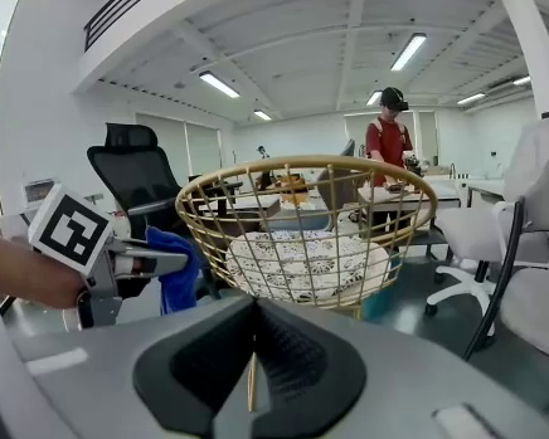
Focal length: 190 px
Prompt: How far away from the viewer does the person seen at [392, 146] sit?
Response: ~1.39 m.

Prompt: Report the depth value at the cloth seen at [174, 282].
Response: ~0.24 m.

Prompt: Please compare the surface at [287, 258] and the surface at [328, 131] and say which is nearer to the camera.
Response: The surface at [287, 258].

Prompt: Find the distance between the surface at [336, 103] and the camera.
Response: ~4.59 m.

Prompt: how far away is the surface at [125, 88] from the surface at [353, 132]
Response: ~5.51 m.

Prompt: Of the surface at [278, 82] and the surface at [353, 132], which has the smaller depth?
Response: The surface at [278, 82].

